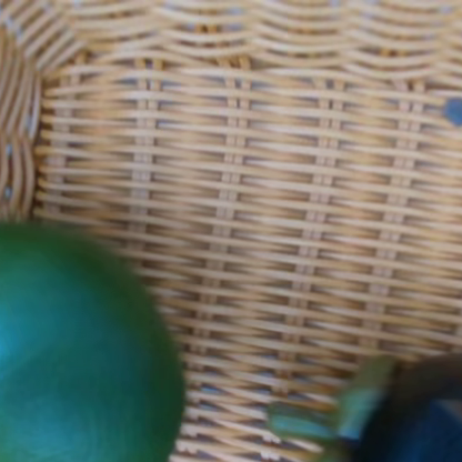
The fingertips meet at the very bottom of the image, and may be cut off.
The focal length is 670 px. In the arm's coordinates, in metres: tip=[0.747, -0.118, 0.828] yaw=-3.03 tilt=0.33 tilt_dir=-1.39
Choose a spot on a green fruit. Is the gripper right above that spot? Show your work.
Green fruit: at (52, 369)
Where the gripper would land: (168, 398)
Offset right in the picture ≈ -0.024 m
Offset up in the picture ≈ 0.009 m
Picture right, in the arm's axes = (cos(yaw), sin(yaw)) = (cos(-3.03), sin(-3.03)) = (-0.994, -0.111)
Picture up, in the arm's axes = (-sin(yaw), cos(yaw)) = (0.111, -0.994)
Move = offset right × picture right + offset up × picture up = -0.024 × (-0.994, -0.111) + 0.009 × (0.111, -0.994) = (0.025, -0.006) m
Target = tip + move = (0.747, -0.118) + (0.025, -0.006) = (0.772, -0.124) m
Distance to move = √(0.025² + (-0.006)²) = 0.026 m
Lined up (within 0.02 m)? 0.026 ≥ 0.02, so no
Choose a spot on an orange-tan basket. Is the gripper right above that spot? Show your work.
Orange-tan basket: at (262, 150)
Where the gripper would land: (168, 398)
Offset right in the picture ≈ 0.028 m
Offset up in the picture ≈ 0.061 m
Picture right, in the arm's axes = (cos(yaw), sin(yaw)) = (cos(-3.03), sin(-3.03)) = (-0.994, -0.111)
Picture up, in the arm's axes = (-sin(yaw), cos(yaw)) = (0.111, -0.994)
Move = offset right × picture right + offset up × picture up = 0.028 × (-0.994, -0.111) + 0.061 × (0.111, -0.994) = (-0.021, -0.064) m
Target = tip + move = (0.747, -0.118) + (-0.021, -0.064) = (0.726, -0.182) m
Distance to move = √((-0.021)² + (-0.064)²) = 0.067 m
Lined up (within 0.02 m)? 0.067 ≥ 0.02, so no
